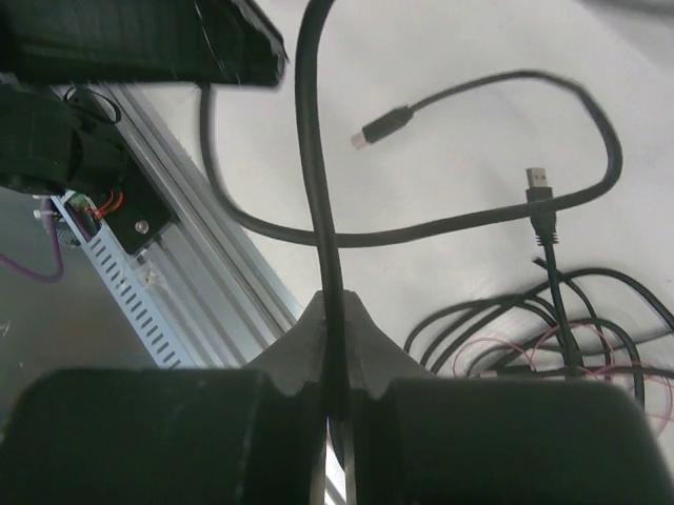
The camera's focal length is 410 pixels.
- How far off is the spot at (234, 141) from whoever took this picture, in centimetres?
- Approx. 42.5 centimetres
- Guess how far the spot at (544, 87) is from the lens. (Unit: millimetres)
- Approx. 352 millimetres
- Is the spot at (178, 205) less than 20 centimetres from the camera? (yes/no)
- No
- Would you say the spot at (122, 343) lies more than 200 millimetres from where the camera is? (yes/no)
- Yes
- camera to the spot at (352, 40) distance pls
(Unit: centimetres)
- Approx. 39.7 centimetres
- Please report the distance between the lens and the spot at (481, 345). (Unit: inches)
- Approx. 14.0 inches
